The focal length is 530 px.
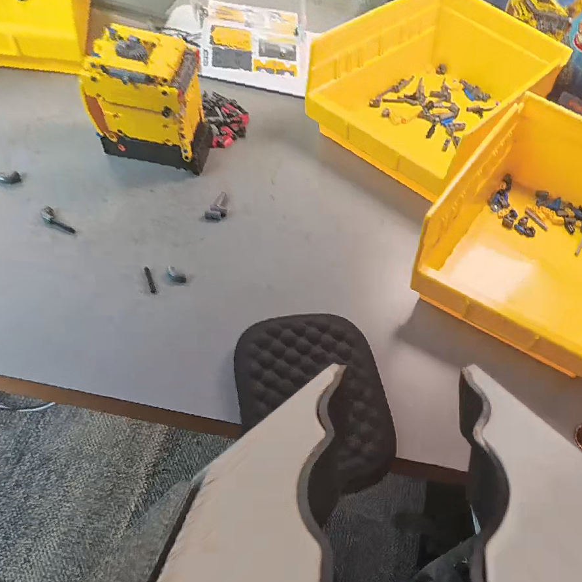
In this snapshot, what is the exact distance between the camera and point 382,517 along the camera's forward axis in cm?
106.0

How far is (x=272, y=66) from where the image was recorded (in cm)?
83.7

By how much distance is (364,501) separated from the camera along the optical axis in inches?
42.71

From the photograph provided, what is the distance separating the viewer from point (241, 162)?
709mm

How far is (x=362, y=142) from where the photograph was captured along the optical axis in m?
0.688

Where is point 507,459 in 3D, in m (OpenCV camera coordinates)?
(0.040, 0.031, 0.088)

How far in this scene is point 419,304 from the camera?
564 millimetres

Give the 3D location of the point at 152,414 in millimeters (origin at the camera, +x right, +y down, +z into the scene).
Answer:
(-117, 114, 489)

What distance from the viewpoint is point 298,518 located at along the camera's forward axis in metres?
0.081

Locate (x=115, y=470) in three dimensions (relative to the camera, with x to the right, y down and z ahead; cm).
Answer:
(-35.8, 38.9, 115.2)

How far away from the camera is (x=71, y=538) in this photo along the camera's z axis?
1.056 m

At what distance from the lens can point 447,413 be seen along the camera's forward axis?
47.0 centimetres
